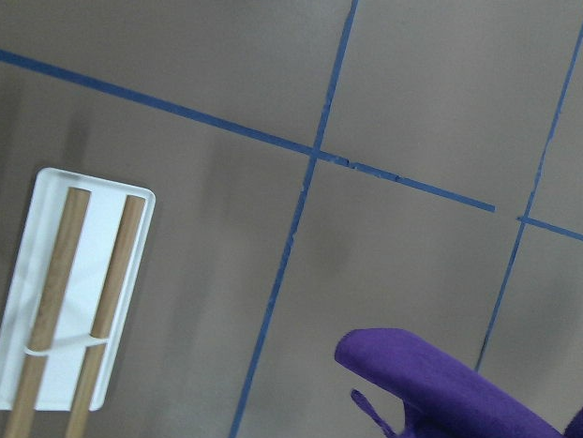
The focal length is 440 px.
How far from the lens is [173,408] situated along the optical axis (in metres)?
0.505

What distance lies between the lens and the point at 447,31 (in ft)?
1.885

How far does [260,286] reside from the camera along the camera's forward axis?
0.525m

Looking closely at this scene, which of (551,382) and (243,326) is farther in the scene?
(551,382)

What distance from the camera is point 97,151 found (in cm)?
42.6

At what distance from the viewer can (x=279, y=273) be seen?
1.747 feet

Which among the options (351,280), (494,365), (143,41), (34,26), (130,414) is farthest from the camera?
(494,365)

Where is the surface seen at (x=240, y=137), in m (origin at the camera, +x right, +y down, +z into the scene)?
(-0.057, -0.090, 0.483)

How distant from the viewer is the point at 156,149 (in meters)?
0.449

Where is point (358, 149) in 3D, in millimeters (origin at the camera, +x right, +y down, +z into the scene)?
(84, -87, 549)

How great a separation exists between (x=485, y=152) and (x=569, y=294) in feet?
1.141

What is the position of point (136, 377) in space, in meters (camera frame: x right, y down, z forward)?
(-0.172, 0.175, 0.481)

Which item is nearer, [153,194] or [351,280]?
[153,194]

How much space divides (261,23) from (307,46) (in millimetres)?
59

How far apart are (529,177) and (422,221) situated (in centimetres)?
21.7

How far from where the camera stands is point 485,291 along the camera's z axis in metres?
0.690

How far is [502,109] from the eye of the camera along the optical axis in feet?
2.098

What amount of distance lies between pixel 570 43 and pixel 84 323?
0.784m

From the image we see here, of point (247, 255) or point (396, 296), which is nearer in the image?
point (247, 255)

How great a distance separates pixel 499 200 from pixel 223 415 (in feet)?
1.647

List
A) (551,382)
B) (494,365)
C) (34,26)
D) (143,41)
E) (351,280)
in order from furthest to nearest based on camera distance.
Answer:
(551,382) > (494,365) > (351,280) > (143,41) > (34,26)

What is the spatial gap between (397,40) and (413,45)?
26 mm

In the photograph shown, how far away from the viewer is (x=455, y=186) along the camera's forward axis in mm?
626
